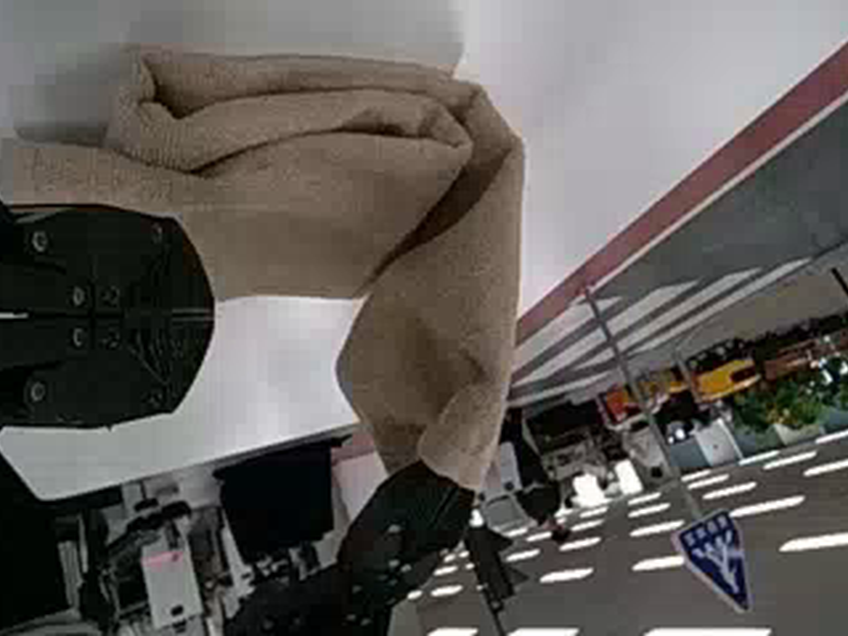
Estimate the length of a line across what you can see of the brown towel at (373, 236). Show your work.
True size ≈ 23.1 cm
Endpoints: (132, 66), (513, 335)
Size in the image = √((513 - 132)² + (335 - 66)²) = 466 px
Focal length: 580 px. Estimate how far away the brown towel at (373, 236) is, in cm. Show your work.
Distance = focal length × true size / size in the image = 580 × 23.1 / 466 = 28.8 cm
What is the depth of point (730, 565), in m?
3.04
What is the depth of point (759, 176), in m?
3.05
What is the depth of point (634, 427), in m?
8.10
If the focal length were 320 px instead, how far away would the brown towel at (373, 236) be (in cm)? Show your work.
Distance = focal length × true size / size in the image = 320 × 23.1 / 466 = 15.9 cm
